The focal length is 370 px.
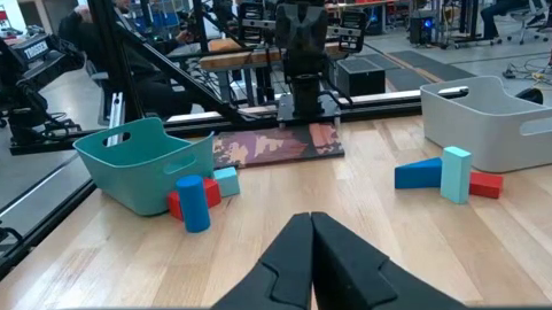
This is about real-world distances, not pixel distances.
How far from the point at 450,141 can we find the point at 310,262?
533mm

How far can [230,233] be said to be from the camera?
421mm

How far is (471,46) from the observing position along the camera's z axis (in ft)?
17.087

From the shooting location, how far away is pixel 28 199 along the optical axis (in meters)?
2.507

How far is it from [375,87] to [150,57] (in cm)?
205.8

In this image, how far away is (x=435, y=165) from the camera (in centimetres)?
44.8

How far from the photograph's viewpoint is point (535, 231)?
1.178 feet

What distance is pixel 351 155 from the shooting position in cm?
58.1

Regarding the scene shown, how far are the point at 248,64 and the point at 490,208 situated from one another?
163.4 centimetres

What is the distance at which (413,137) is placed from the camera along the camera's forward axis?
622mm

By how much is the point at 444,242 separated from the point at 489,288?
0.216 ft

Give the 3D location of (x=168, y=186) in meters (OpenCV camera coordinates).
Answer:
(-0.136, 0.040, 0.468)

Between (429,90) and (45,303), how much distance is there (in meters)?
0.593

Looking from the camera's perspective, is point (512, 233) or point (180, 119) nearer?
point (512, 233)

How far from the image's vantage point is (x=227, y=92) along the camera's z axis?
6.746 feet

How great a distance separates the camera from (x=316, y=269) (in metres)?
0.086

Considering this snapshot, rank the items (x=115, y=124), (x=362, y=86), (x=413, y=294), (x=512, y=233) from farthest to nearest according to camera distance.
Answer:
(x=362, y=86) > (x=115, y=124) > (x=512, y=233) > (x=413, y=294)

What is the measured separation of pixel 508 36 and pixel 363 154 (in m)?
6.163

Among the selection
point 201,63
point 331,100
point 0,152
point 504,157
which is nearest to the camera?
point 504,157

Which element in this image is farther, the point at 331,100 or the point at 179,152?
the point at 331,100

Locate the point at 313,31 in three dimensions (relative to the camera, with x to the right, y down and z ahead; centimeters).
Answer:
(5.3, -17.1, 51.7)

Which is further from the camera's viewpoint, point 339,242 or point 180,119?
point 180,119

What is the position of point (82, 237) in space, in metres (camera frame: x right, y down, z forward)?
(-0.238, 0.101, 0.453)
